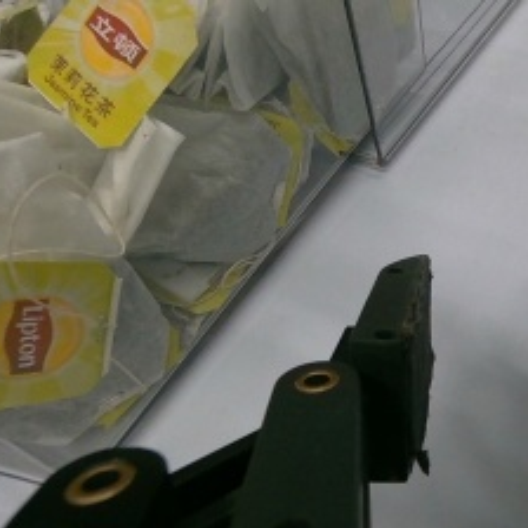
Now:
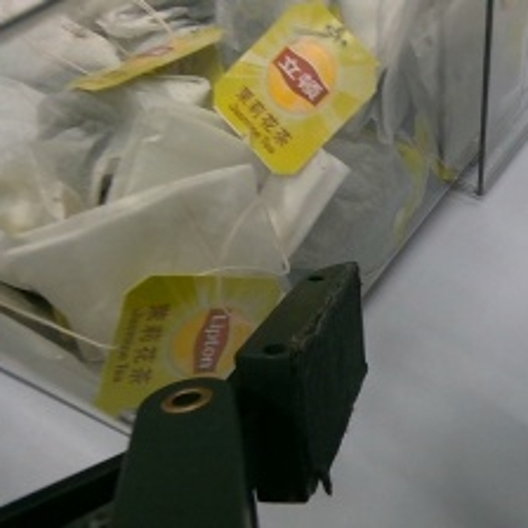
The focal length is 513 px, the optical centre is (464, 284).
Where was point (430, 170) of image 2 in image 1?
[316, 142]
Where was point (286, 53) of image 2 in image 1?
[97, 12]
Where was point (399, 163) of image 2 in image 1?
[267, 133]
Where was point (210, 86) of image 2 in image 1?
[26, 59]
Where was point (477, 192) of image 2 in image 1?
[378, 162]
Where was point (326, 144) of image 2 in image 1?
[156, 112]
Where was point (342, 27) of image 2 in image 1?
out of view
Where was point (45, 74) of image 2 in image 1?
out of view
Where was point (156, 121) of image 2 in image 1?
out of view
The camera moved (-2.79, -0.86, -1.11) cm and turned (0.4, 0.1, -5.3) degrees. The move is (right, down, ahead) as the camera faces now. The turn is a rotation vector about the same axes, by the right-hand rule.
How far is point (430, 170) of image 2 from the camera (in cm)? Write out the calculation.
Same point in image 1: (316, 142)
Lens distortion: small
With the camera's turn undone = (316, 142) rotated by (-0.4, -0.1, 5.3) degrees = (329, 133)
Shift in x = 329 - 430 = -101 px
Pixels from centre = 329 - 464 = -135 px
Depth = (focal length * move right - pixels from centre * move ahead) / shift = (513 * (-2.79) - (-135) * (-1.11)) / (-101) = (-1431.27 - 149.85) / (-101) = -1581.12 / (-101) = 15.7 cm
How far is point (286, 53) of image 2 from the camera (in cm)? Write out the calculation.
Same point in image 1: (97, 12)
Lens distortion: small
With the camera's turn undone = (97, 12) rotated by (-0.4, -0.1, 5.3) degrees = (124, -16)
Shift in x = 124 - 286 = -162 px
Pixels from centre = 124 - 464 = -340 px
Depth = (focal length * move right - pixels from centre * move ahead) / shift = (513 * (-2.79) - (-340) * (-1.11)) / (-162) = (-1431.27 - 377.4) / (-162) = -1808.67 / (-162) = 11.2 cm
